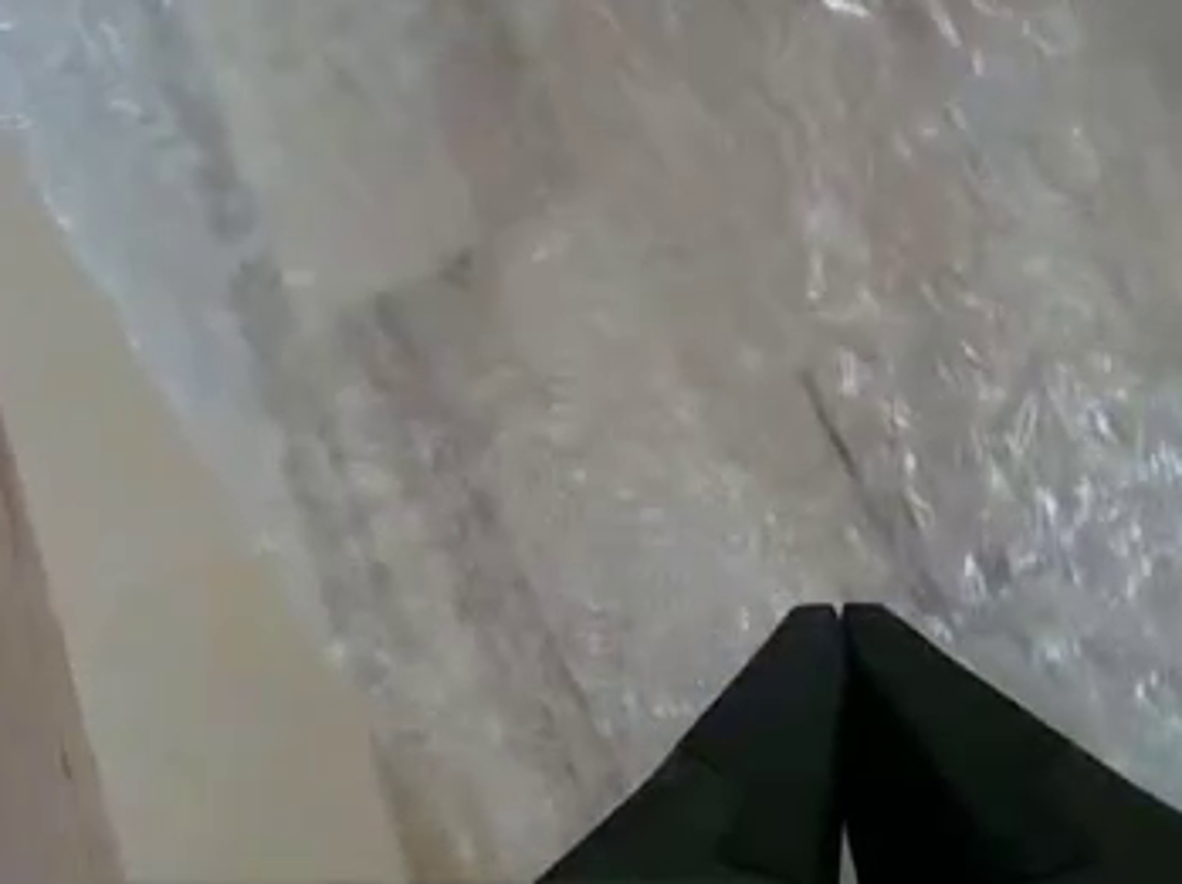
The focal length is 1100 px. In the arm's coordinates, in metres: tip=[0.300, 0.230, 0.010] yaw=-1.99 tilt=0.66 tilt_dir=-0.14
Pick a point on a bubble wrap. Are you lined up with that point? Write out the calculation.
Bubble wrap: at (1122, 259)
Spot straight below the gripper: (869, 667)
Error right in the picture ≈ 0.030 m
Error up in the picture ≈ 0.045 m
Picture right, in the arm's axes = (cos(yaw), sin(yaw)) = (cos(-1.99), sin(-1.99)) = (-0.407, -0.913)
Picture up, in the arm's axes = (-sin(yaw), cos(yaw)) = (0.913, -0.407)
Move = error right × picture right + error up × picture up = 0.030 × (-0.407, -0.913) + 0.045 × (0.913, -0.407) = (0.029, -0.046) m
Goal = tip + move = (0.300, 0.230) + (0.029, -0.046) = (0.329, 0.184) m
Distance to move = √(0.029² + (-0.046)²) = 0.054 m
Lined up (within 0.02 m)? 0.054 ≥ 0.02, so no
